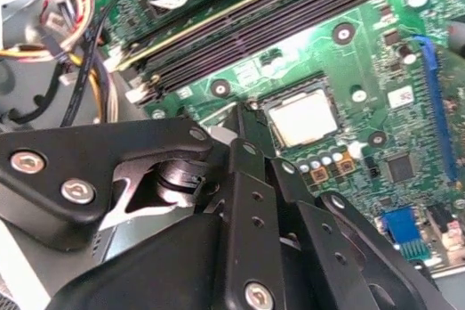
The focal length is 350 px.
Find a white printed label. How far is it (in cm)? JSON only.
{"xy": [400, 97], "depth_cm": 20.6}
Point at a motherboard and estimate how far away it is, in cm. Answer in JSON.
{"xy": [339, 50], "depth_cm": 19.3}
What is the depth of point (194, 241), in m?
0.078
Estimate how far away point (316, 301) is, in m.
0.077
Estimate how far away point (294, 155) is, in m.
0.231
